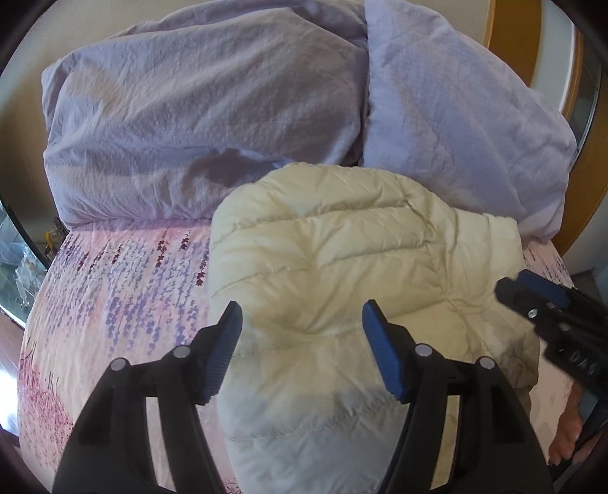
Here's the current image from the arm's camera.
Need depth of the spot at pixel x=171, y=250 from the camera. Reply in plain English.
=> The range from the camera to the spot at pixel x=171, y=250 is 27.8 cm.
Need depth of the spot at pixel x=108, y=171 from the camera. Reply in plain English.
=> The range from the camera to the spot at pixel x=108, y=171 is 23.6 cm.
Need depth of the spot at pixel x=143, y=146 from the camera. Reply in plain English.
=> The range from the camera to the spot at pixel x=143, y=146 is 22.6 cm.
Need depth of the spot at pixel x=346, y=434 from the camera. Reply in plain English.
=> The range from the camera to the spot at pixel x=346, y=434 is 9.6 cm.
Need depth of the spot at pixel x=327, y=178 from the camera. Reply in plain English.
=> The range from the camera to the spot at pixel x=327, y=178 is 19.6 cm.
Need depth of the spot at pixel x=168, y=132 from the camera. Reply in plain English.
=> The range from the camera to the spot at pixel x=168, y=132 is 21.4 cm.
